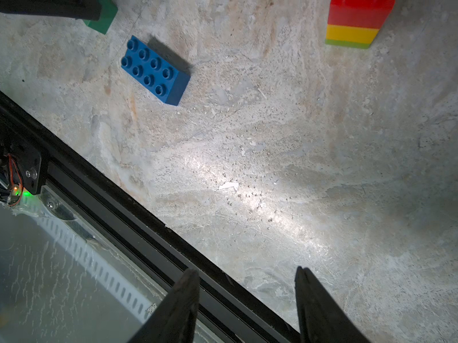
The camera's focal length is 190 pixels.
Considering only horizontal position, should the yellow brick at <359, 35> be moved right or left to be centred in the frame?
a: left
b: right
a

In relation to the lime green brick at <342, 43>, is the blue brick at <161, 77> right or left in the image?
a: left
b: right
a

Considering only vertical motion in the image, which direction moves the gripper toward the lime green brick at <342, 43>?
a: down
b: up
b

